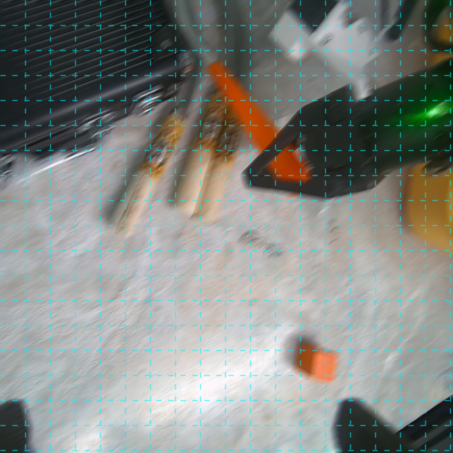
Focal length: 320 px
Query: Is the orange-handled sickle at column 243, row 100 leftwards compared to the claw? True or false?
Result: false
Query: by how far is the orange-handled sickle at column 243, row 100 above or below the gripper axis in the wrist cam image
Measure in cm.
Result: up by 5.8 cm
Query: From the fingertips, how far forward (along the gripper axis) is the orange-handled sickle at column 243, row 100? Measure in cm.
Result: 24.9 cm
